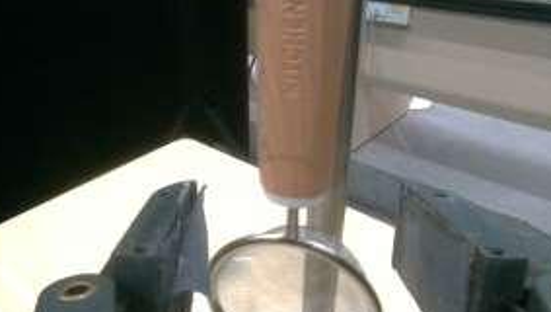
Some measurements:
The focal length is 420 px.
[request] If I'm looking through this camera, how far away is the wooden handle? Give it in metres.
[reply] Its depth is about 0.10 m.
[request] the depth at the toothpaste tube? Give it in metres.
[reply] I can't answer that: there isn't a toothpaste tube in the photo.
